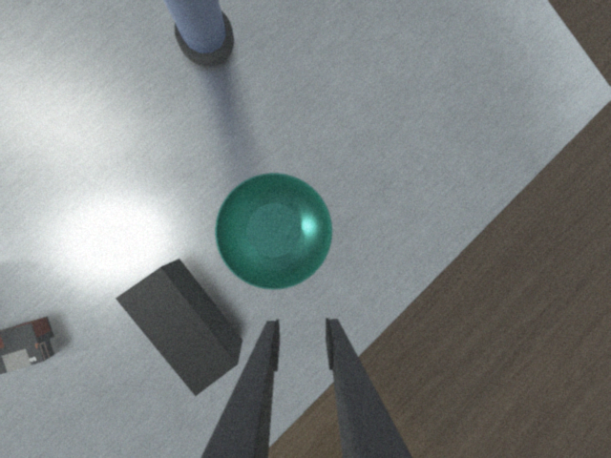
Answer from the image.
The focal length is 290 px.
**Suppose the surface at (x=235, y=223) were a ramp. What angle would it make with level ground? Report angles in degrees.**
44

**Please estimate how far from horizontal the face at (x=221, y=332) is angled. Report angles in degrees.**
90

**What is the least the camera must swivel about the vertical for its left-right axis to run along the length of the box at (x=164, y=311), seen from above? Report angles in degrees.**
54

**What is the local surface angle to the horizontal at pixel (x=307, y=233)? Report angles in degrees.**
38

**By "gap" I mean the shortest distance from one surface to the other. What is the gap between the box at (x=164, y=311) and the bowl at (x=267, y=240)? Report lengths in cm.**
6.6

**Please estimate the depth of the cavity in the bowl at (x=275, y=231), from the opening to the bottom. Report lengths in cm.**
6.1

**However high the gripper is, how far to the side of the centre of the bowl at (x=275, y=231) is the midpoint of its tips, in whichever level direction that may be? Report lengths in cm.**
3.7

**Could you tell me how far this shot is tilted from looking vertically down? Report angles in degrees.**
8

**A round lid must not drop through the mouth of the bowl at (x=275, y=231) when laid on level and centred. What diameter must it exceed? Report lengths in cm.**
17.0

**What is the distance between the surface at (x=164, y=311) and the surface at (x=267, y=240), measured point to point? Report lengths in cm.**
18.5

